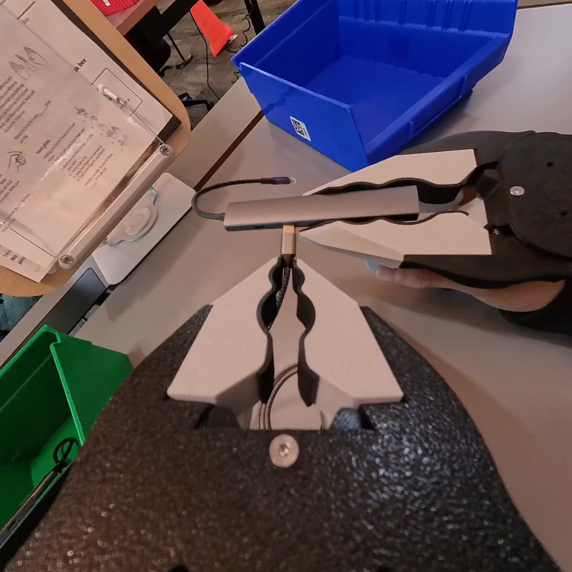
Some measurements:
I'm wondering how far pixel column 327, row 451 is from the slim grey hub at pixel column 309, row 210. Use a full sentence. A string stretched from the slim grey hub at pixel column 309, row 210 to pixel column 327, row 451 would measure 0.130 m.
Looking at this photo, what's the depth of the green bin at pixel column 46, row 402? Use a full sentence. In camera coordinates, the green bin at pixel column 46, row 402 has a depth of 0.306 m.
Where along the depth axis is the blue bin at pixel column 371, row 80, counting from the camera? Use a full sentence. In this image, the depth of the blue bin at pixel column 371, row 80 is roughly 0.392 m.
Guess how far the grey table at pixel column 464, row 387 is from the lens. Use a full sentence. The depth of the grey table at pixel column 464, row 387 is 0.198 m.
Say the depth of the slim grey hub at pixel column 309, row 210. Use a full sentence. From the lens, the slim grey hub at pixel column 309, row 210 is about 0.150 m away.
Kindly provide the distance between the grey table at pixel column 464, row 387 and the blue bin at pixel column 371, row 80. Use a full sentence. Taking depth into account, the grey table at pixel column 464, row 387 and the blue bin at pixel column 371, row 80 are 0.462 m apart.
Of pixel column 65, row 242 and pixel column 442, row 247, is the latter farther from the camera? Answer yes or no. no
